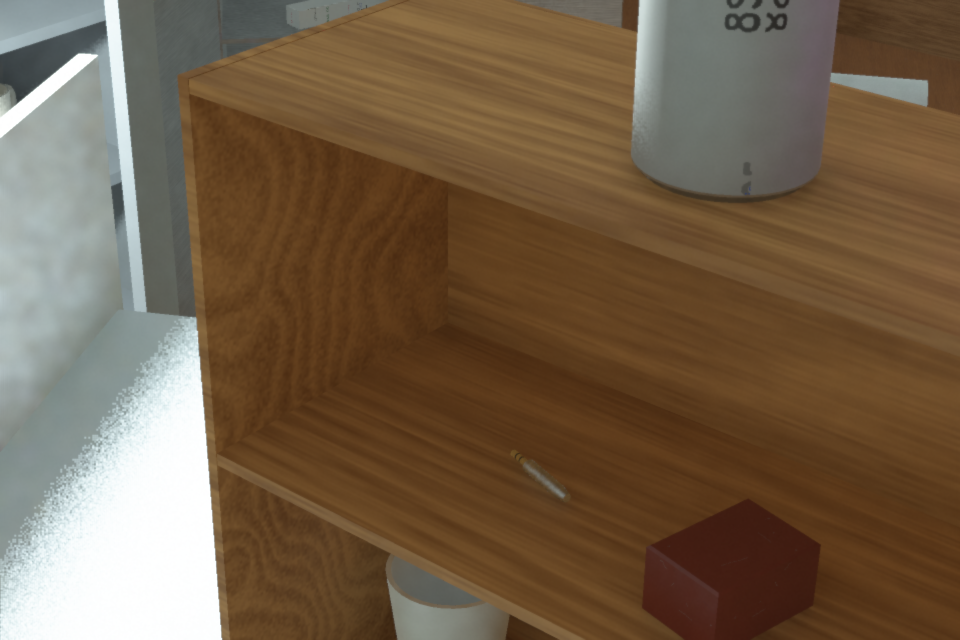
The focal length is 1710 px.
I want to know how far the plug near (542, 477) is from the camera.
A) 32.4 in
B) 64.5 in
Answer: A
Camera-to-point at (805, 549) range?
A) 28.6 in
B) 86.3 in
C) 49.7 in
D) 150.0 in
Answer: A
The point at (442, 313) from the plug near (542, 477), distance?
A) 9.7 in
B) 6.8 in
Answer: B
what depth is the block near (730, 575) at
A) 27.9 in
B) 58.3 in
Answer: A
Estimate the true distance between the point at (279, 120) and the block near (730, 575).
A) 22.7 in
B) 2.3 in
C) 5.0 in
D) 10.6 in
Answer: D
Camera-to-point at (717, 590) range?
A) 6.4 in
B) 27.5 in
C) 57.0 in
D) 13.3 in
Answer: B
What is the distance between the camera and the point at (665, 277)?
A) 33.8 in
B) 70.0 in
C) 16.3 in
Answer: A
